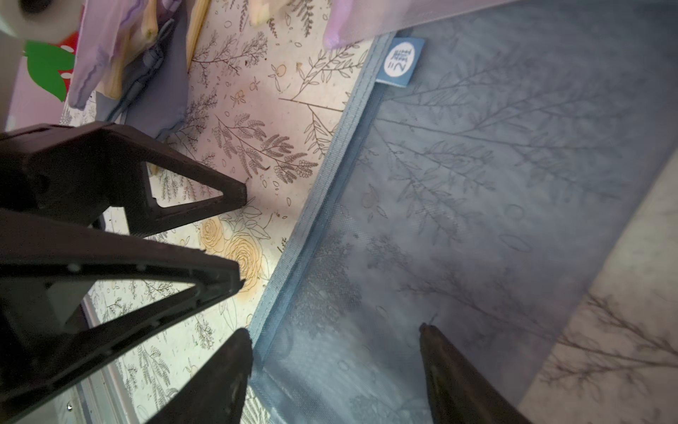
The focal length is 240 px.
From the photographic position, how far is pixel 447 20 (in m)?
0.11

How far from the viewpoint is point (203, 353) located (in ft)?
0.58

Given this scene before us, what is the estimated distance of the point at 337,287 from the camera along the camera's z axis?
0.425 ft

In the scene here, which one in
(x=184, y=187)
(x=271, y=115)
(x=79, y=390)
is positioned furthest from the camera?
(x=79, y=390)

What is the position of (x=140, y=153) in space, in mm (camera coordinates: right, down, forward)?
(-106, -28, 129)

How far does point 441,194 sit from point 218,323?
170mm

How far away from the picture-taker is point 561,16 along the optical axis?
93 millimetres

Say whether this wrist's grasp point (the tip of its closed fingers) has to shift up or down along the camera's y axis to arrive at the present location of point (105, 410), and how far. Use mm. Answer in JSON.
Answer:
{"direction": "down", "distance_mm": 140}

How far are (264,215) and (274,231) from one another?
0.01 meters

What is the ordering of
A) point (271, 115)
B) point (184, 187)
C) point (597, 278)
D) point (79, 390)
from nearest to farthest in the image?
1. point (597, 278)
2. point (271, 115)
3. point (184, 187)
4. point (79, 390)

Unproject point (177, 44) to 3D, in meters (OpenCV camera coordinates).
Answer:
(-0.145, -0.140, 0.218)

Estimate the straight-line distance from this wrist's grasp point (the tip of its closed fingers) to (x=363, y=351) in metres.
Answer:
0.03

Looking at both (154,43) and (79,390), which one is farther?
(79,390)

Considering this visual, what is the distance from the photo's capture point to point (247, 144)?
0.17 m

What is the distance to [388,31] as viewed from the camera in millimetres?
128

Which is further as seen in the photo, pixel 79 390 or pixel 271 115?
pixel 79 390

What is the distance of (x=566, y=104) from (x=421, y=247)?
74mm

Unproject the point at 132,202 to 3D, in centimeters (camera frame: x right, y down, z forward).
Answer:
(-12.1, -0.3, 14.1)

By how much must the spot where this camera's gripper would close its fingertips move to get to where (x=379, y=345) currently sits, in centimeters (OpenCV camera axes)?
(2.1, 1.2, 2.1)

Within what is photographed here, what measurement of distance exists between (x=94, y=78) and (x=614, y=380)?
0.34 m

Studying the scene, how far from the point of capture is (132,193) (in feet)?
0.46

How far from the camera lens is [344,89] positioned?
0.14 metres

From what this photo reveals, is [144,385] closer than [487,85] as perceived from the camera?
No

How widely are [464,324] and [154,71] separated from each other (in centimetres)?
32.4

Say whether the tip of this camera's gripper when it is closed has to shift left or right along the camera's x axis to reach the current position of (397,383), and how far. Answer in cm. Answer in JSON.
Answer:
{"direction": "right", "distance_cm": 2.8}

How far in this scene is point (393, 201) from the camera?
11.9 centimetres

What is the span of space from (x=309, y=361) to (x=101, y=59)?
253mm
